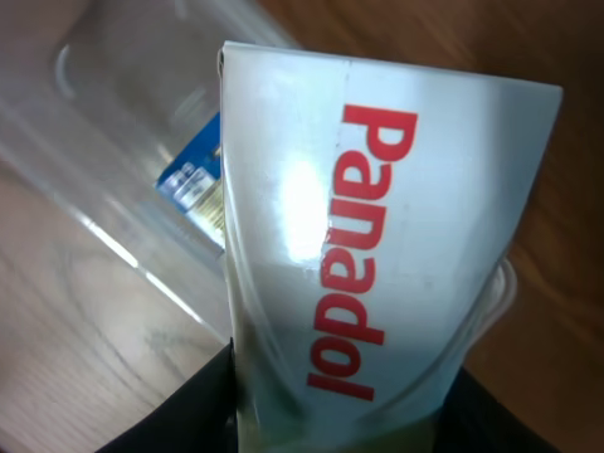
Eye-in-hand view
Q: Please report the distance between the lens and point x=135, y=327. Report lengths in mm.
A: about 318 millimetres
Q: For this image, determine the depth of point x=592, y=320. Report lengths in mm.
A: about 305 millimetres
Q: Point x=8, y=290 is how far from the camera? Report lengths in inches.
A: about 12.4 inches
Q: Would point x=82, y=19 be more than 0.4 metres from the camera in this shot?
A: no
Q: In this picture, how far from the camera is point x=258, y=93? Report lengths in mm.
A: about 62 millimetres
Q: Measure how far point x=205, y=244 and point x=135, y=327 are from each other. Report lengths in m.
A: about 0.086 metres
